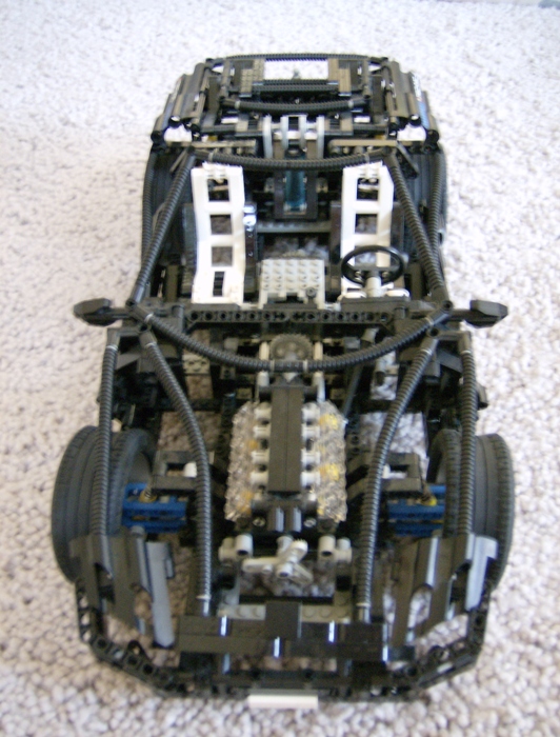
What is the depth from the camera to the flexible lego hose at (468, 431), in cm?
38.5
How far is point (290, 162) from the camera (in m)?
0.449
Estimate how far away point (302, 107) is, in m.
0.540
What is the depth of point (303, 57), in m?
0.602
